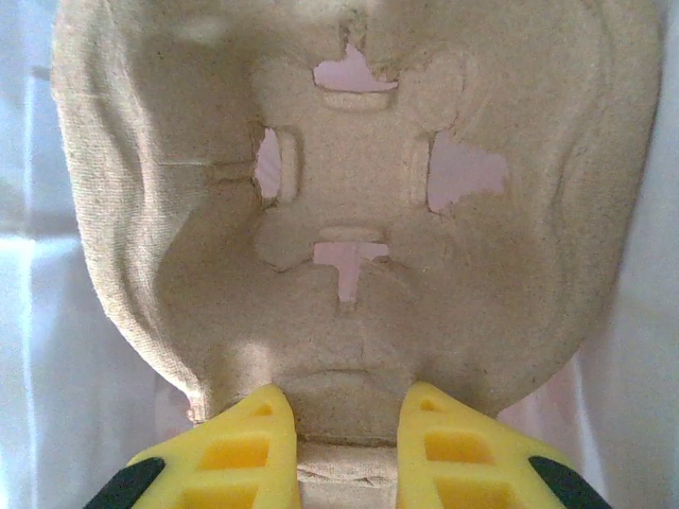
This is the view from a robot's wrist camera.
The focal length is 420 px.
Need depth of the brown pulp cup carrier at (361,180) from the camera. Give it in centimeters. Format: JSON
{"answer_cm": 9.8}

I want to know how far point (509,400) is from the camera. Give it in centimeters. Format: JSON
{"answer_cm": 9.0}

Find the depth of point (91,110). Give it in centimeters. Format: JSON
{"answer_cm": 7.3}

Estimate the camera's range to point (230,383). Give it in centimeters. Format: JSON
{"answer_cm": 9.5}

how far away is point (452,92) from the brown pulp cup carrier at (361,180)
Give it in centimeters. Format: JSON
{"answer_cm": 2.7}

